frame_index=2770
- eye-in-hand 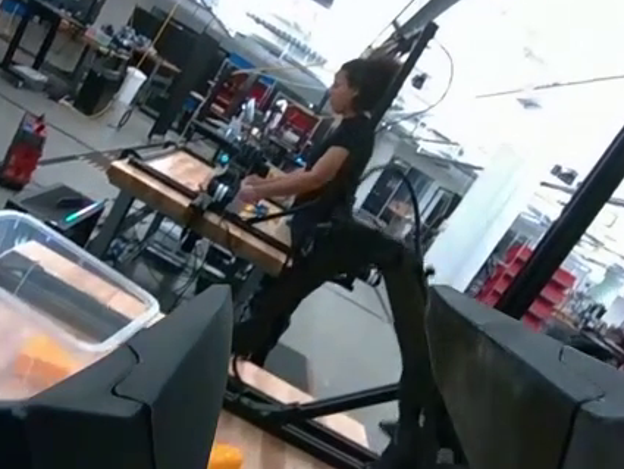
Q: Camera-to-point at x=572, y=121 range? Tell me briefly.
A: Looks like 468 cm.
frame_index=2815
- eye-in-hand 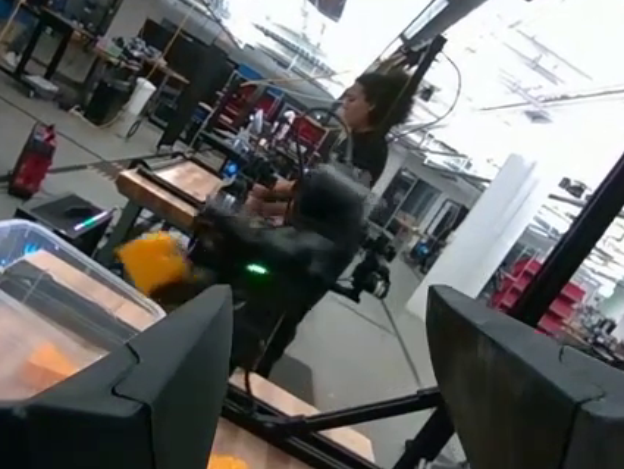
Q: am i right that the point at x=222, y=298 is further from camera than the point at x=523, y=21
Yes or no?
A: no
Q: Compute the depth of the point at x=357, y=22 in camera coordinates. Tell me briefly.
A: Its depth is about 501 cm.
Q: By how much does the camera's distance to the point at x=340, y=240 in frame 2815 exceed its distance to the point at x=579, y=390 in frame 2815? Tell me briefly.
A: by 42 cm
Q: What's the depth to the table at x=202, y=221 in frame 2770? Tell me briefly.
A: Estimated at 179 cm.
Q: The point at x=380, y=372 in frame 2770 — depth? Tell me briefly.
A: The depth is 375 cm.
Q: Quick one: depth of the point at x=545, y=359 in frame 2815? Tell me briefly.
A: Around 7 cm.
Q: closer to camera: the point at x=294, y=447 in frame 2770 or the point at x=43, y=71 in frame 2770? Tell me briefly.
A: The point at x=294, y=447 in frame 2770 sits closer.
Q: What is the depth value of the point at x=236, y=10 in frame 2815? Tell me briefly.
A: The point at x=236, y=10 in frame 2815 sits about 525 cm away.
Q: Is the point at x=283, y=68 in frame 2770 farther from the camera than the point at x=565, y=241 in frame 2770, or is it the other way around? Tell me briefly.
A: My answer is the point at x=283, y=68 in frame 2770.
